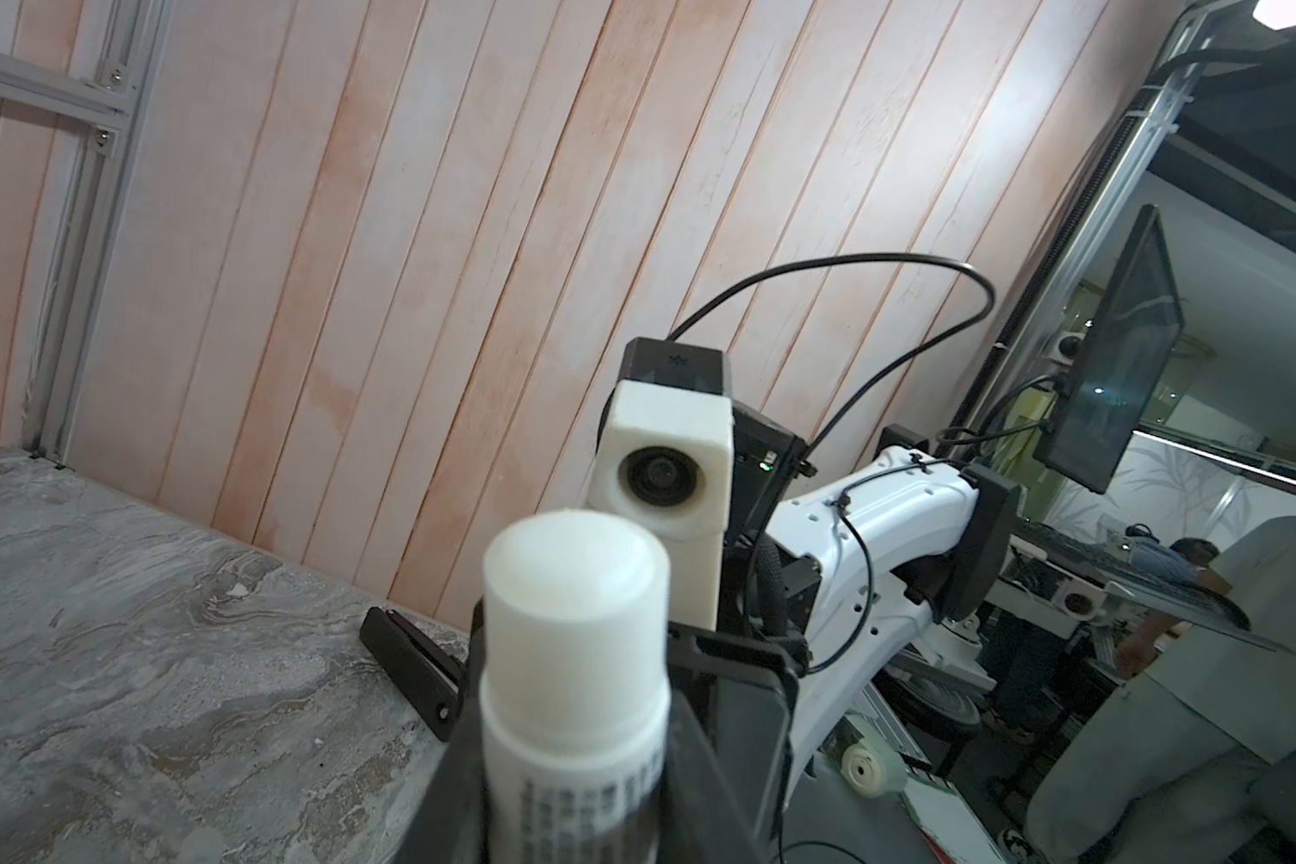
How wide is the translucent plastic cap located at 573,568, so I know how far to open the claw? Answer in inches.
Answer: Roughly 0.9 in.
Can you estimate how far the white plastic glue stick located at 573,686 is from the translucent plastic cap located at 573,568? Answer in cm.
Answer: Roughly 1.2 cm.
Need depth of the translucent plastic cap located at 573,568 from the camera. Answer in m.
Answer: Roughly 0.071 m.
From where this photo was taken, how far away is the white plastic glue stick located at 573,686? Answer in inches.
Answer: Roughly 2.7 in.
